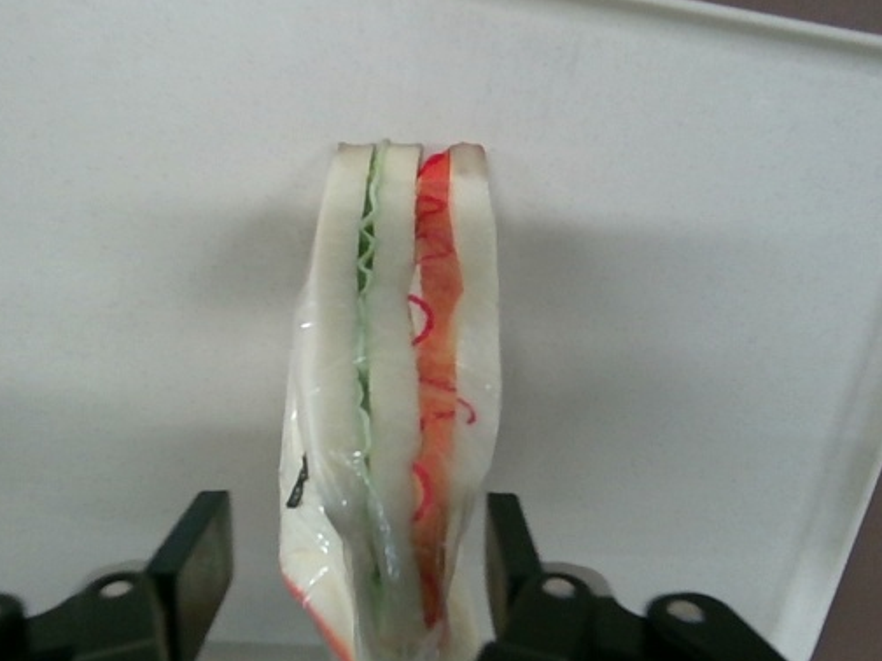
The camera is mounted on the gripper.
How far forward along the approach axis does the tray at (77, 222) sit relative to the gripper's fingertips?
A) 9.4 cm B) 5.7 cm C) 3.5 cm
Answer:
B) 5.7 cm
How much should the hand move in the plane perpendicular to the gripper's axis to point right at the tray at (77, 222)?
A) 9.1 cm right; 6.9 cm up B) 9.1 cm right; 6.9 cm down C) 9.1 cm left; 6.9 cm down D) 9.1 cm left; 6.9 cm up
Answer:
D) 9.1 cm left; 6.9 cm up
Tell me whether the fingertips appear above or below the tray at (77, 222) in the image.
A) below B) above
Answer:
A) below
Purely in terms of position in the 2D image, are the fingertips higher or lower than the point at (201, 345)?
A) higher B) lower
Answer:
B) lower
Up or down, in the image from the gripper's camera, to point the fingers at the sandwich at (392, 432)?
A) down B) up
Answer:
B) up
